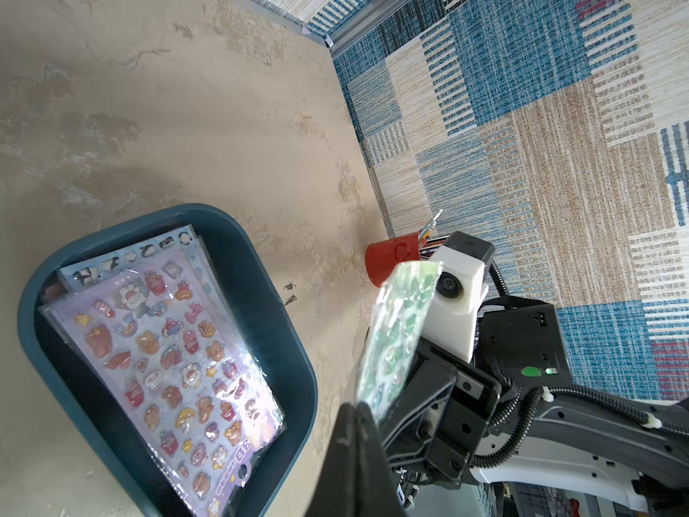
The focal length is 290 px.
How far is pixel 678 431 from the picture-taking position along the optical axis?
0.835ft

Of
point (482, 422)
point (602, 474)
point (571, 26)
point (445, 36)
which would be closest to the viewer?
point (482, 422)

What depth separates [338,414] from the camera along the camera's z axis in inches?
3.45

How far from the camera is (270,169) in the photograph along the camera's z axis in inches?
16.44

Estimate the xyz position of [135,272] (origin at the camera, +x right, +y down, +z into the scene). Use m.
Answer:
(-0.156, 0.009, 0.224)

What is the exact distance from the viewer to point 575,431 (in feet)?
0.91

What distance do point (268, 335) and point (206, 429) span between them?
9.5cm

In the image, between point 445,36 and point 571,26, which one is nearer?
point 571,26

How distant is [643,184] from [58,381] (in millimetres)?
771

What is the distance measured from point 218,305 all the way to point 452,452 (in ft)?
0.72

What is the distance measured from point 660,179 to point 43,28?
2.679 ft

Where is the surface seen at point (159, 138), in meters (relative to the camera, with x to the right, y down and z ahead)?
(-0.189, -0.115, 0.302)

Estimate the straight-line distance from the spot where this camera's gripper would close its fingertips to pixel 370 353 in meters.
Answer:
0.02

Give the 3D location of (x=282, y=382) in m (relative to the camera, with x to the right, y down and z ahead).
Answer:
(-0.068, 0.129, 0.330)

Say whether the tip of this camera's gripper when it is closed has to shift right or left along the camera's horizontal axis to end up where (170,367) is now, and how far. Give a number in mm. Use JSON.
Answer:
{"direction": "left", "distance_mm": 138}

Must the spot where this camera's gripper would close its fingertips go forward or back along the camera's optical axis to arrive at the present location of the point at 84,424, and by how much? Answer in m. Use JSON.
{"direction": "forward", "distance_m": 0.088}

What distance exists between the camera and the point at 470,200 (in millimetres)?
628

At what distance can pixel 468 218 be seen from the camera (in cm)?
64.1

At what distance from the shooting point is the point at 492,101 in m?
0.55

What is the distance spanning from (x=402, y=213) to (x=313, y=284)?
363 millimetres

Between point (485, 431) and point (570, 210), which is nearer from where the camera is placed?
point (485, 431)

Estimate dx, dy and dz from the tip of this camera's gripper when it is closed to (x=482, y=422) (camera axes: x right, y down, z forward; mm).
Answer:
(85, 50, 89)

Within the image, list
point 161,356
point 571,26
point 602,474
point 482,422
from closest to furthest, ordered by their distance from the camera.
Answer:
point 482,422, point 161,356, point 602,474, point 571,26

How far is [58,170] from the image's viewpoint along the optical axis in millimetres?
236

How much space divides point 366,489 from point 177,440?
0.22 meters

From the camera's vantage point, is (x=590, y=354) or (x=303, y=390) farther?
(x=590, y=354)

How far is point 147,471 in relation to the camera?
8.44 inches
